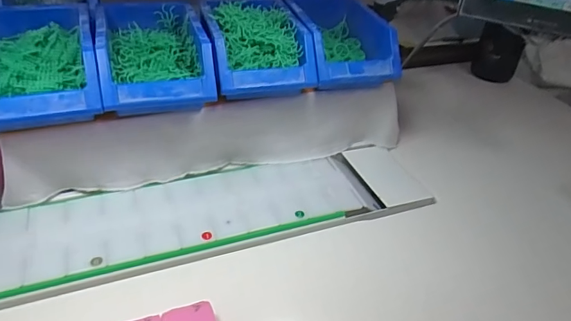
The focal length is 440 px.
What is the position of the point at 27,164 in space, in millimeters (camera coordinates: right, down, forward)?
(-288, 4, 495)

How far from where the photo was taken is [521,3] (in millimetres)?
553

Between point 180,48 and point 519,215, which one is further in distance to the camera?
point 519,215

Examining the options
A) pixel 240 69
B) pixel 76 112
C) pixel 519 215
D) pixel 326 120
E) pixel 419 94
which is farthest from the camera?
pixel 419 94

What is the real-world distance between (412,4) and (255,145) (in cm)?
71.9

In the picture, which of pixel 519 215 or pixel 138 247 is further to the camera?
pixel 519 215

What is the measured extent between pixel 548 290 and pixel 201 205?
0.60m

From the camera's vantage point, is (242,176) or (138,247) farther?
(242,176)

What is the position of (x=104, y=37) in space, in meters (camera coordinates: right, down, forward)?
(-0.200, -0.135, 0.483)

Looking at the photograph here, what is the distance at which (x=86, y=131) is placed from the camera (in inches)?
19.99

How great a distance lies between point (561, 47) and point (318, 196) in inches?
36.38

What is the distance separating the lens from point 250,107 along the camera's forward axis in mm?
567

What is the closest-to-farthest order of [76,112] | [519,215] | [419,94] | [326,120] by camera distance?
1. [76,112]
2. [326,120]
3. [519,215]
4. [419,94]

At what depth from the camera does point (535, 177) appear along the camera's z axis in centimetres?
70.4

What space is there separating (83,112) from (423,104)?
2.164 ft

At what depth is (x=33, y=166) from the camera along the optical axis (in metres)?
0.50

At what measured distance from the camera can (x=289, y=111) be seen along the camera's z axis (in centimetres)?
59.6

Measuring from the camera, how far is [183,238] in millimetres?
492

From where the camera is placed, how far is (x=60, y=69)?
0.49 metres

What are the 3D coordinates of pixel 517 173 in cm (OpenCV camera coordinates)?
(38.8, 2.1, 73.6)

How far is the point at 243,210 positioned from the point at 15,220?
0.822 ft

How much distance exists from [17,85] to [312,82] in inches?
12.90

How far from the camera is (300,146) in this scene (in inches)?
25.00
